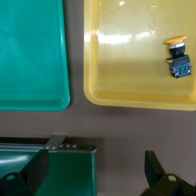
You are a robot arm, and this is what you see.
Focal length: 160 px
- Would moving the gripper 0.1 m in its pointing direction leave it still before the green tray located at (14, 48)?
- Yes.
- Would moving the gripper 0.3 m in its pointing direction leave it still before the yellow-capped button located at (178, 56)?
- No.
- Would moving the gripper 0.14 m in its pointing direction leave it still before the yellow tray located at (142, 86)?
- Yes.
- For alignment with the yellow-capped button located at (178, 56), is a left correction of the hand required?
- No.
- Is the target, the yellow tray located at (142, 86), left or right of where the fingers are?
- From what I can see, right.
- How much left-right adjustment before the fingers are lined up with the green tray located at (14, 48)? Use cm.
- 19.5 cm to the left to line up with the green tray located at (14, 48).
